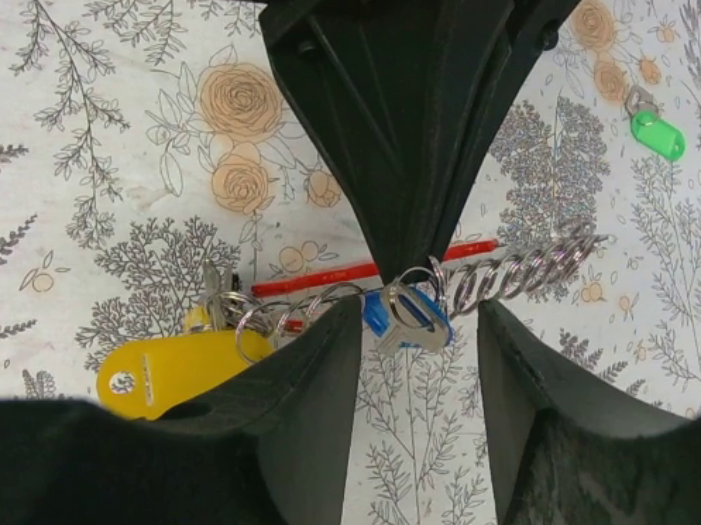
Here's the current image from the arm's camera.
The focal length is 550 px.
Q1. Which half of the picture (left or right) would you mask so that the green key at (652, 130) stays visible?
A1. left

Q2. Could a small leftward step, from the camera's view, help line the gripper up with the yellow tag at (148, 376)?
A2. yes

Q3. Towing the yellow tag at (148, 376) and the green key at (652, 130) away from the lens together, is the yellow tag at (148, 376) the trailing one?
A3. yes

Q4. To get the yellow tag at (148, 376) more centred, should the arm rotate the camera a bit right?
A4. no

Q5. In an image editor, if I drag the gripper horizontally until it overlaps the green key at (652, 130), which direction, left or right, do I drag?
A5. right

